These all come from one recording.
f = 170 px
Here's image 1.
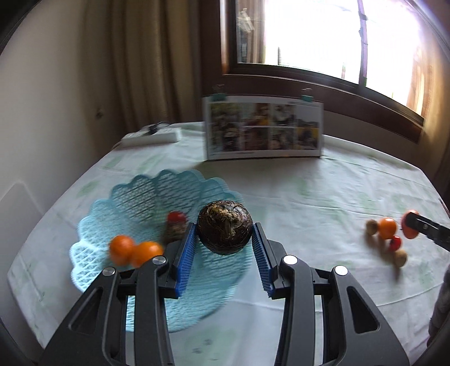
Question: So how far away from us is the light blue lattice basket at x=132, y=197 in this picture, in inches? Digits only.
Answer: 9.3

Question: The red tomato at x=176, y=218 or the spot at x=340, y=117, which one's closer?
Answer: red tomato at x=176, y=218

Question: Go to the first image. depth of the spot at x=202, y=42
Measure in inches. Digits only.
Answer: 23.3

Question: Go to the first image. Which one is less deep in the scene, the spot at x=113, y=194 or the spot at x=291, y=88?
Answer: spot at x=113, y=194

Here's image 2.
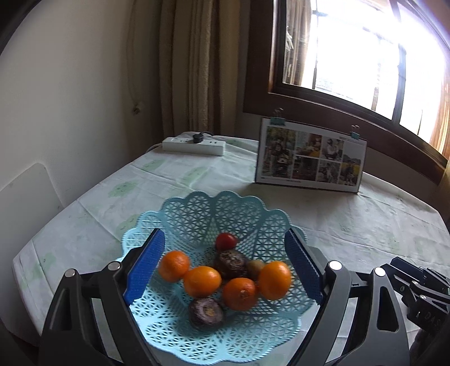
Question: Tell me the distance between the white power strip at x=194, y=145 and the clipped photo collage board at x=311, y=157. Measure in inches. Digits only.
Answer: 12.1

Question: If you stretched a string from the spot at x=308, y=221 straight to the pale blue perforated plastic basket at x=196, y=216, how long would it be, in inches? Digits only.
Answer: 7.7

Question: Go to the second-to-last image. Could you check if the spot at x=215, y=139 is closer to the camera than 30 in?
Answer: yes

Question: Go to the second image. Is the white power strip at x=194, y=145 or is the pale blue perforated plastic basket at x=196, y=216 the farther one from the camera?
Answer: white power strip

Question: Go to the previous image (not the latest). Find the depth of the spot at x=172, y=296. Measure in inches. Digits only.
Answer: 2.5

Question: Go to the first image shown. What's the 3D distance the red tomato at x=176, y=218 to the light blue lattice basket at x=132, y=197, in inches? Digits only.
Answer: 3.2

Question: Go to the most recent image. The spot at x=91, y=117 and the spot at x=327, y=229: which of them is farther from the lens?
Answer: spot at x=91, y=117

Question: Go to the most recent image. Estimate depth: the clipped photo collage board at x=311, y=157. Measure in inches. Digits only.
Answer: 13.7

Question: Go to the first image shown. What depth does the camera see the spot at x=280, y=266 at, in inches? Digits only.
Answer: 2.9

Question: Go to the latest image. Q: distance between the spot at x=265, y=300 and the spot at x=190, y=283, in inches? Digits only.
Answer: 3.4

